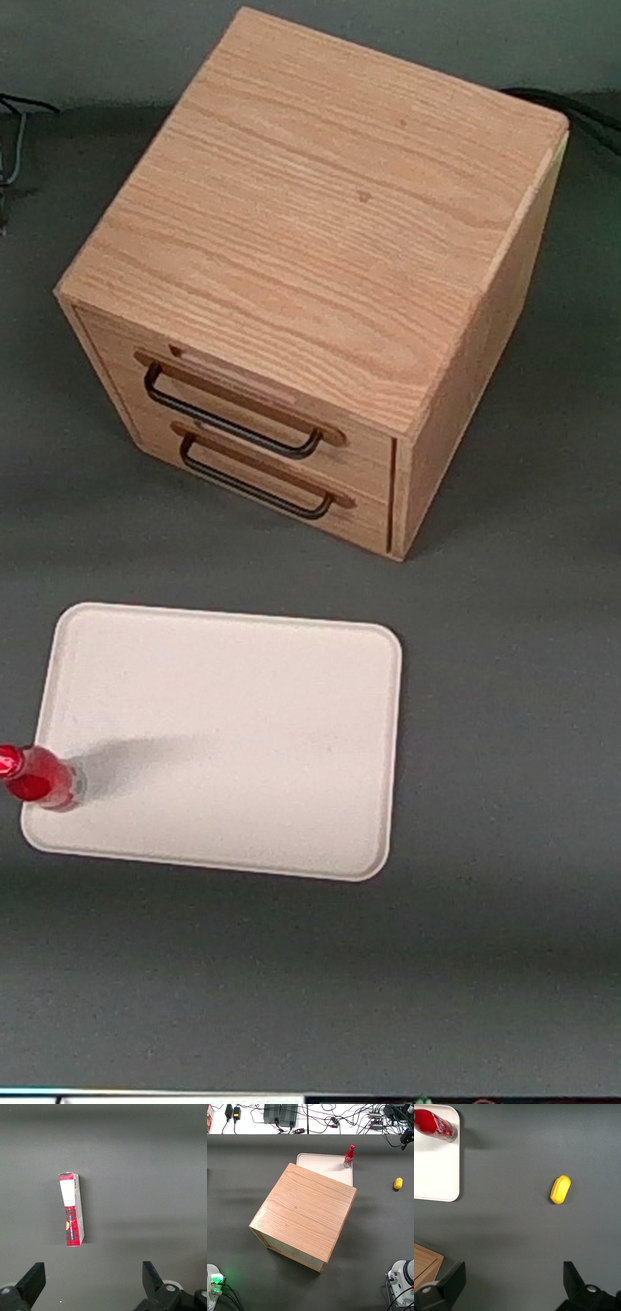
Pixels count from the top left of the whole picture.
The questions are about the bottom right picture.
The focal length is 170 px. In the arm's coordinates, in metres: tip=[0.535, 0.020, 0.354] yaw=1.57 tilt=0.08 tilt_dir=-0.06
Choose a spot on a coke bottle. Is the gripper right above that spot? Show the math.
Coke bottle: pixel (426, 1122)
Going straight down, the gripper lands at: (520, 1200)
Offset right in the picture ~ -0.190 m
Offset up in the picture ~ 0.190 m
Picture right, in the arm's axes = (cos(yaw), sin(yaw)) = (cos(1.57), sin(1.57)) = (0.001, 1.000)
Picture up, in the arm's axes = (-sin(yaw), cos(yaw)) = (-1.000, 0.001)
Move = offset right * picture right + offset up * picture up = -0.190 * (0.001, 1.000) + 0.190 * (-1.000, 0.001) = (-0.190, -0.190) m
New position = tip + move = (0.535, 0.020) + (-0.190, -0.190) = (0.345, -0.170) m
Distance to move = sqrt((-0.190)**2 + (-0.190)**2) = 0.269 m
Lined up (within 0.02 m)? 0.269 >= 0.02, so no
